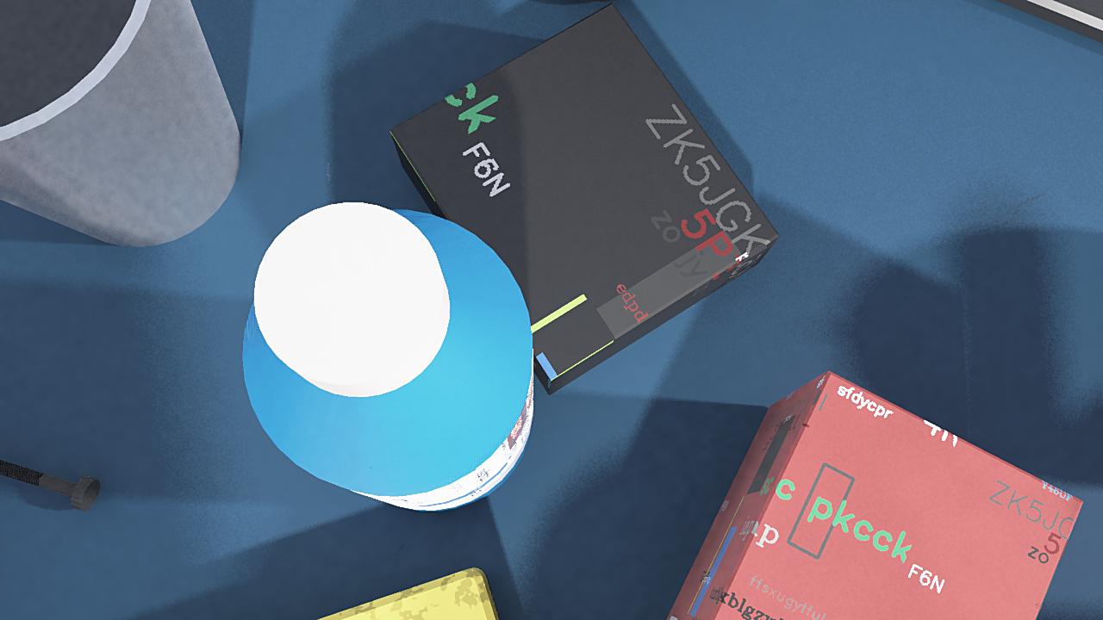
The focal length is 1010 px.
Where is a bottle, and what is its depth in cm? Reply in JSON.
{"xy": [391, 356], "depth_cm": 15.8}
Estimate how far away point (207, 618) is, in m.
0.287
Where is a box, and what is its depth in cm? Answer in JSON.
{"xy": [587, 191], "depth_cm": 28.7}
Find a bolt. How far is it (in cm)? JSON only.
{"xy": [77, 491], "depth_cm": 28.5}
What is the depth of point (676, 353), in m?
0.307
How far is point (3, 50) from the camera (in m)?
0.285
